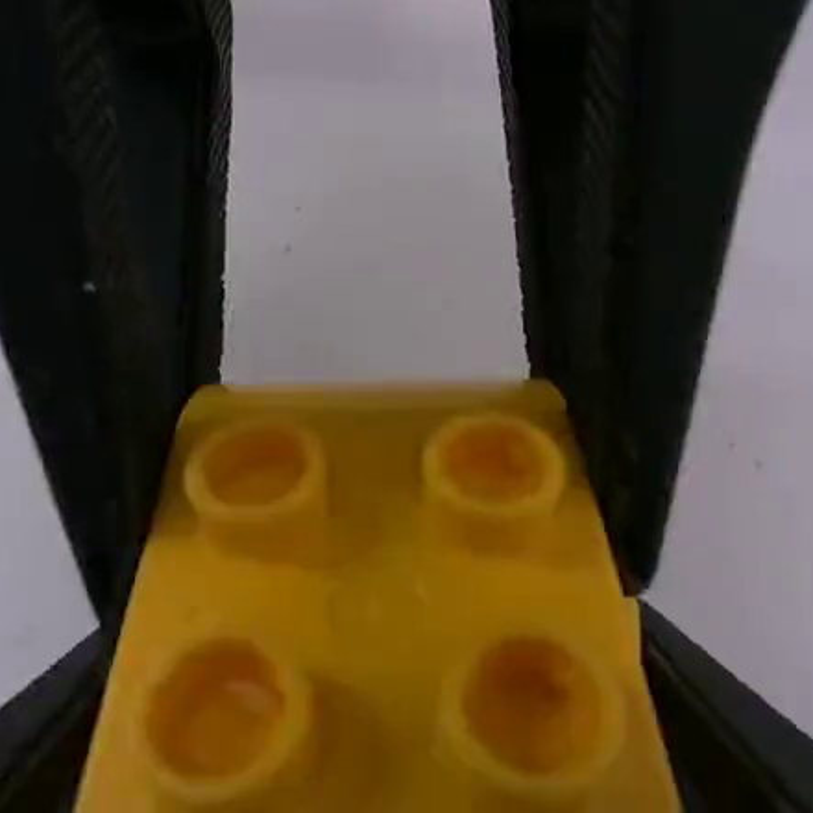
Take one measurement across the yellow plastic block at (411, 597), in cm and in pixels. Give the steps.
Real size ≈ 3.6 cm
Opposite edges: (132, 597), (621, 597)
Apparent size = 621 - 132 = 489 px
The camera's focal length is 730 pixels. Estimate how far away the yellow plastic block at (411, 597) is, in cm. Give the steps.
Distance from the camera = focal length * real size / apparent size = 730 * 3.6 / 489 = 5.4 cm
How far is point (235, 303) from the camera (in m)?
0.164
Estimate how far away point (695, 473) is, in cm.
12.9
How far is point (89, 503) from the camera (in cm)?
5.3
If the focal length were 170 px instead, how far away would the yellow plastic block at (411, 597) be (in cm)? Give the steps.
Distance from the camera = focal length * real size / apparent size = 170 * 3.6 / 489 = 1.3 cm
